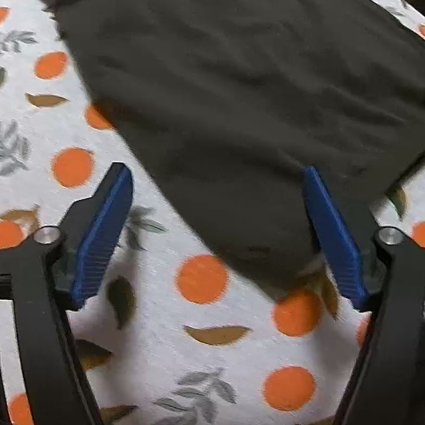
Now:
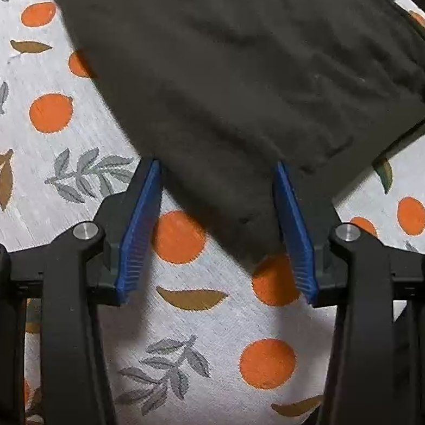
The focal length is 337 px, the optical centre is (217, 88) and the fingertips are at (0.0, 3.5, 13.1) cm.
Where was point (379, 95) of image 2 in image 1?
[393, 120]
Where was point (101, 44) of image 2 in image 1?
[115, 93]
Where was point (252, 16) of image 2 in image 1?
[262, 54]
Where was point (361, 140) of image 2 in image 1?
[379, 165]
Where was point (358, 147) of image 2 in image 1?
[376, 174]
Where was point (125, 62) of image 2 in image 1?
[142, 115]
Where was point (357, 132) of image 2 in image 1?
[375, 157]
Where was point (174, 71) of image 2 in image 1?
[190, 121]
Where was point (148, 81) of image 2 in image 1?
[164, 129]
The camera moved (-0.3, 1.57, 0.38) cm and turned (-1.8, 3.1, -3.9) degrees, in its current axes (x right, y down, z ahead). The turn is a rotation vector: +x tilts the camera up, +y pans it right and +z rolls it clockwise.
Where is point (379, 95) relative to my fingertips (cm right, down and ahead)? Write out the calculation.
Same point in image 1: (393, 120)
Lens distortion: too large to triangulate
Estimated depth ≈ 16.4 cm
Right of the camera ≈ 8.6 cm
Down from the camera ≈ 0.4 cm
From the fingertips = (right, down, depth) − fingertips = (8.6, 0.4, 16.4) − (0.0, 3.5, 13.1) = (8.6, -3.1, 3.3) cm
Would the fingertips close on that exact spot? no
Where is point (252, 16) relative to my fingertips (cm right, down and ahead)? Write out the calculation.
Same point in image 1: (262, 54)
Lens distortion: small
Corrected for the turn = (262, 54) rotated by (1.8, -3.1, 3.9) degrees = (246, 46)
Shift in y = 46 − 16 = 30 px
Pixels from centre = 46 − 88 = -42 px
Depth = (focal length × move down − pixels from centre × move ahead) ÷ shift = (337 × 1.57 − (-42) × 0.38) ÷ 30 = (529.09 − (-15.96)) ÷ 30 = 545.05 ÷ 30 = 18.2 cm
Right of the camera = (x − centre x) × depth ÷ focal length = (252 − 217) × 18.2 ÷ 337 = 1.9 cm
Down from the camera = (y − centre y) × depth ÷ focal length = (16 − 88) × 18.2 ÷ 337 = -3.9 cm
From the fingertips = (right, down, depth) − fingertips = (1.9, -3.9, 18.2) − (0.0, 3.5, 13.1) = (1.9, -7.4, 5.1) cm
Would the fingertips close on that exact spot? no
